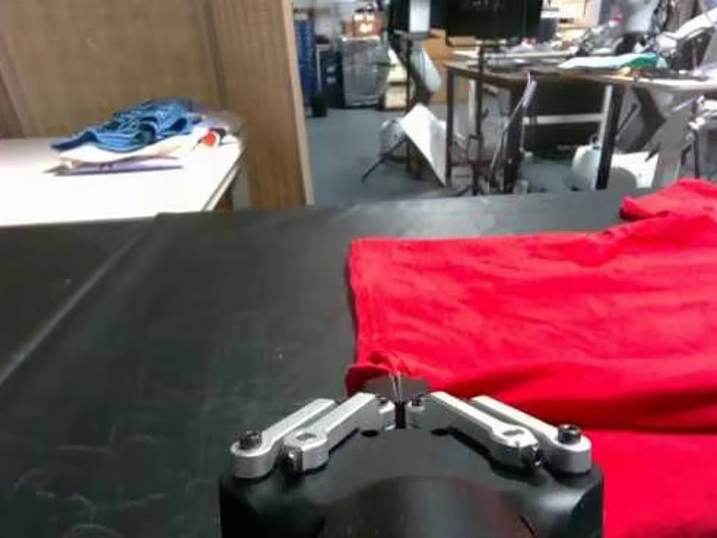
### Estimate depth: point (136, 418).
Approx. 0.28m

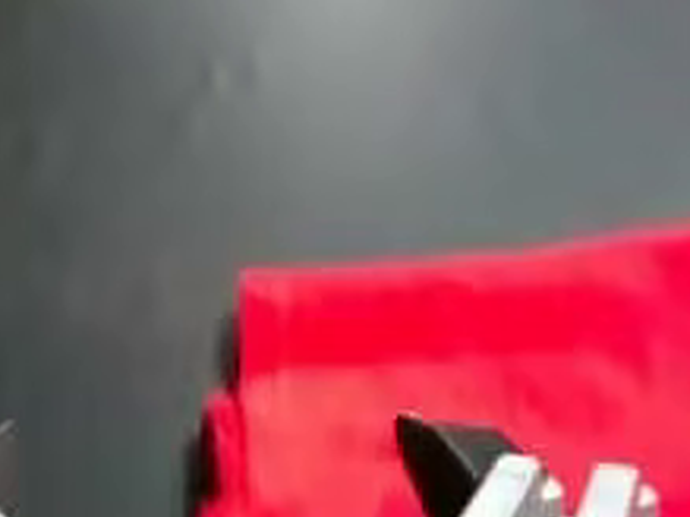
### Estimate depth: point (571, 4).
Approx. 0.50m

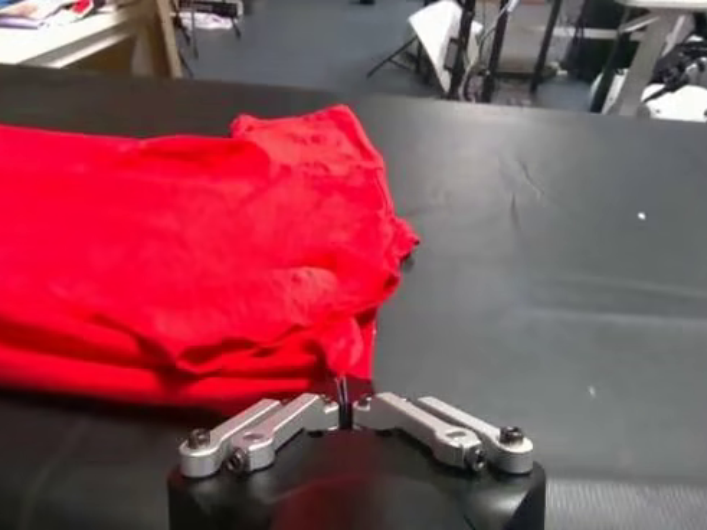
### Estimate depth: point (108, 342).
Approx. 0.24m

